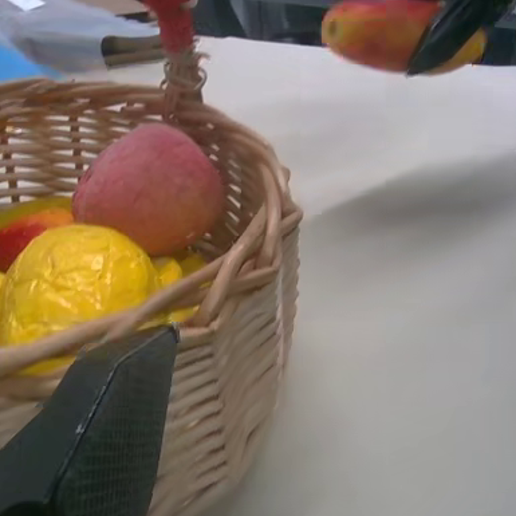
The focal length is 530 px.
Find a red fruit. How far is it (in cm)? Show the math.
Pixel: (153, 186)
Opposite edges: (95, 161), (218, 217)
Size in pixels = √((218 - 95)² + (217 - 161)²) = 135 px
True size ≈ 5.7 cm
Depth = focal length · true size / size in pixels = 530 · 5.7 / 135 = 22.4 cm
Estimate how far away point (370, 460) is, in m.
0.217
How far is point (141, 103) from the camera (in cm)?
27.1
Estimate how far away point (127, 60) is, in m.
0.585
